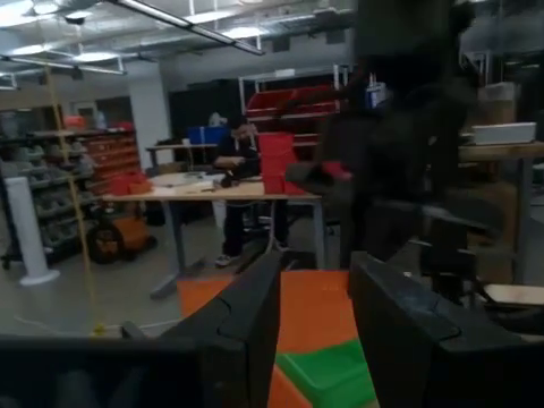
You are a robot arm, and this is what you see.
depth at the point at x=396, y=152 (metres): 0.241
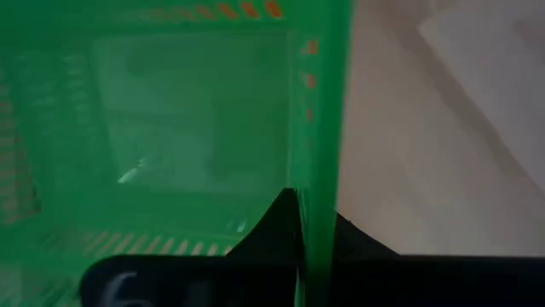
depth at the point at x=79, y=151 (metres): 0.238
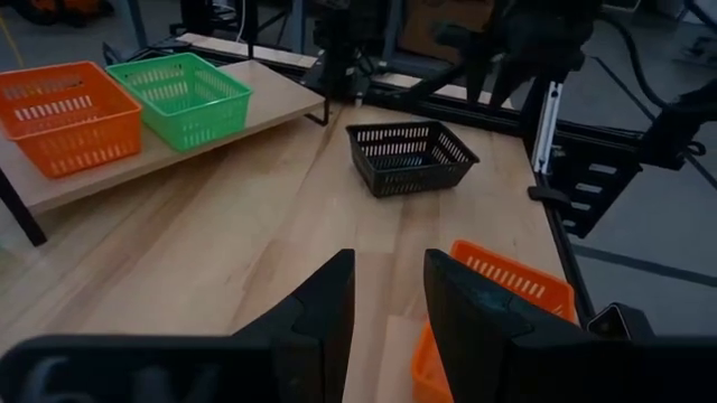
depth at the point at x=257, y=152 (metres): 0.522
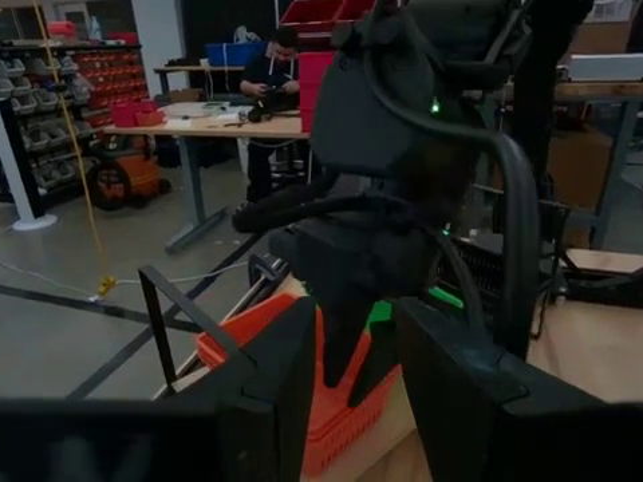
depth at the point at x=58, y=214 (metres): 3.528
